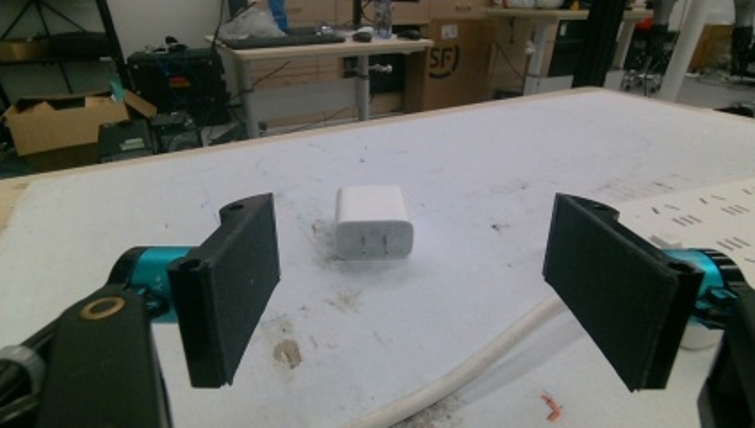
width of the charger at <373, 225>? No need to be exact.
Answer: Side to side, the width of the charger at <373, 225> is about 4 centimetres.
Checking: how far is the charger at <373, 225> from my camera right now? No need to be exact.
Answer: The charger at <373, 225> lies at roughly 23 centimetres from the camera.
